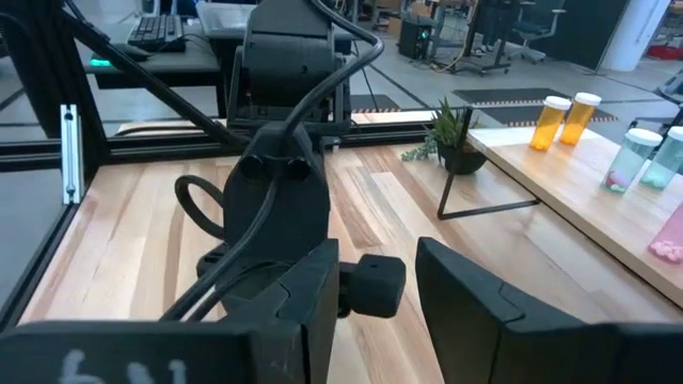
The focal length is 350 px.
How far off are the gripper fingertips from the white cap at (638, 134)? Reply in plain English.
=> Distance from the fingertips to the white cap at (638, 134): 35.9 cm.
